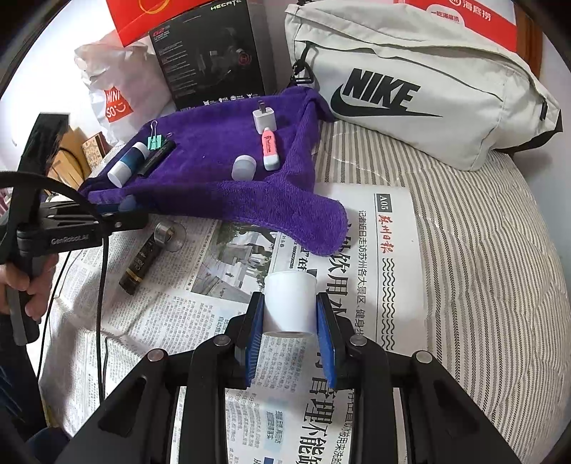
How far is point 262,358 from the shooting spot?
0.12 meters

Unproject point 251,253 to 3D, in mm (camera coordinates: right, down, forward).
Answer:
(-31, 8, 173)

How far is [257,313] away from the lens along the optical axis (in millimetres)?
99

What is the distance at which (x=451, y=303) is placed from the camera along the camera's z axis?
0.13 meters

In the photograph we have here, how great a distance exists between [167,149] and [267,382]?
12.98 inches

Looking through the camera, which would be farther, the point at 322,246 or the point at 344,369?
the point at 322,246

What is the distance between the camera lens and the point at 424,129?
0.19m

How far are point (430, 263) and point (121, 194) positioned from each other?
32.3 centimetres

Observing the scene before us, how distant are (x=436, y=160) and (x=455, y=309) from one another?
0.19 metres

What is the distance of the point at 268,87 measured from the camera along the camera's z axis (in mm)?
344

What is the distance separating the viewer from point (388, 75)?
0.556ft

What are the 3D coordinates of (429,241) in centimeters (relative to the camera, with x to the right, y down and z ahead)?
(11.7, -0.2, 15.8)

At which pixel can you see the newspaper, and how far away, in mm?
[374, 250], 156 mm

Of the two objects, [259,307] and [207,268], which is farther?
[207,268]

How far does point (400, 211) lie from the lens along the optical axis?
0.547ft

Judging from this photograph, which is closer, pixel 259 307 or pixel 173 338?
pixel 259 307

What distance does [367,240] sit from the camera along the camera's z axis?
0.16 m

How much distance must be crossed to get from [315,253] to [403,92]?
0.662 feet
